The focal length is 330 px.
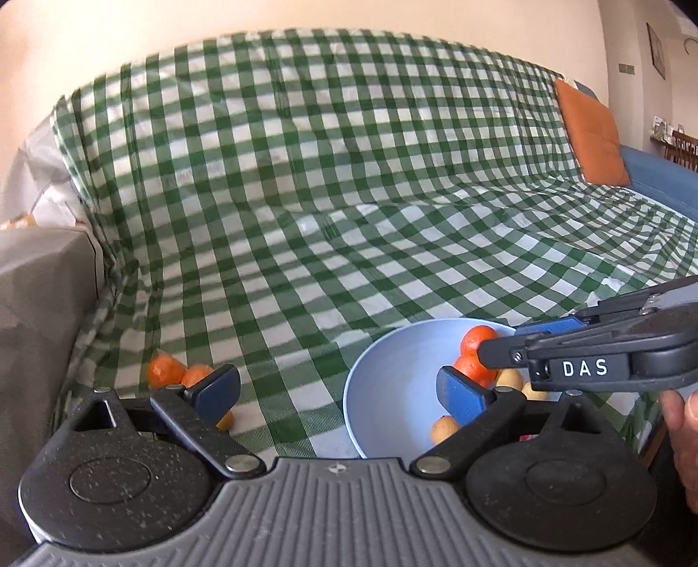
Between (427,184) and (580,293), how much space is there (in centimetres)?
43.9

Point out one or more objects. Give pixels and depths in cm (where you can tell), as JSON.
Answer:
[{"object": "orange cushion", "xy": [589, 133], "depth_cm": 84.6}, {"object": "small yellow fruit", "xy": [226, 421]}, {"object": "checked cloth", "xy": [332, 210], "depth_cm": 60.2}, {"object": "blue plate", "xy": [388, 384], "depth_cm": 27.4}]

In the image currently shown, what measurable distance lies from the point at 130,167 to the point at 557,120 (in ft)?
4.150

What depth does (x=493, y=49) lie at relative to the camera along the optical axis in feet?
2.416

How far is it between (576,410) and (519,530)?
0.175ft

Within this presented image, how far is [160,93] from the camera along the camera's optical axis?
0.470 meters

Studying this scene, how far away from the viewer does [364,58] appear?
59.7 centimetres

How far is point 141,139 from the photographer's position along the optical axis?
47.5 cm

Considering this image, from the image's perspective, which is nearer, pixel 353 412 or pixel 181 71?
pixel 353 412

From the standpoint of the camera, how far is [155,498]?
1.72 inches

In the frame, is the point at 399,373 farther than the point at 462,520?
Yes

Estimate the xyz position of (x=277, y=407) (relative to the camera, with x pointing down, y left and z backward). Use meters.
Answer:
(0.102, 0.055, -0.268)

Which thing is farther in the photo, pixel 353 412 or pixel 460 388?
pixel 353 412

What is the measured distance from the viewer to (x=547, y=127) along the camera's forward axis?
823mm

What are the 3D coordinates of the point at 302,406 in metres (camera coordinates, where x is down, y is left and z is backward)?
(0.100, 0.033, -0.269)

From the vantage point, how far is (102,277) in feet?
1.368

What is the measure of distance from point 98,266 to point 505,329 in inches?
21.76

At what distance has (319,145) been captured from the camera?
60.3 centimetres
